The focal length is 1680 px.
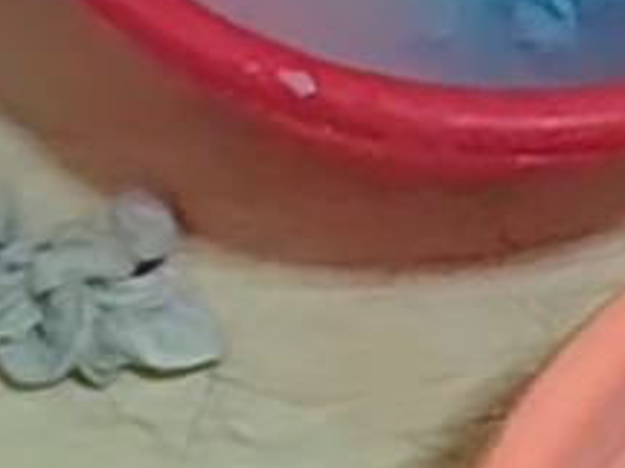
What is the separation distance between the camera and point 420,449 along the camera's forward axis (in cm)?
58.7

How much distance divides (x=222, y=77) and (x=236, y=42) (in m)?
0.01

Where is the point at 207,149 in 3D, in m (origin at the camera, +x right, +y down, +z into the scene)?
(-0.039, -0.031, 0.623)

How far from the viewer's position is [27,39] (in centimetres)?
64.6

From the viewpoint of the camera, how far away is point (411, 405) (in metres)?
0.59

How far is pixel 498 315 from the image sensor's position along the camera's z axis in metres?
0.61

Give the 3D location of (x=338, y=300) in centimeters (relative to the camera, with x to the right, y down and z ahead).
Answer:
(1.0, 2.5, 61.2)

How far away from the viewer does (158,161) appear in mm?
624

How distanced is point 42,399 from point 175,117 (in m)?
0.12

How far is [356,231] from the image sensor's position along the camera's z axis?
2.041 feet

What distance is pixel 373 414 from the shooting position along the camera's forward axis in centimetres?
59.3

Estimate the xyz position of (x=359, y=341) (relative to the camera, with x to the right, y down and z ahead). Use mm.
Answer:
(17, 39, 605)

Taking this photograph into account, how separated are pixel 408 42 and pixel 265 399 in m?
0.14

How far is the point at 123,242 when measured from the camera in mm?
591

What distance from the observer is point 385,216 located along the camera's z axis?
623 mm
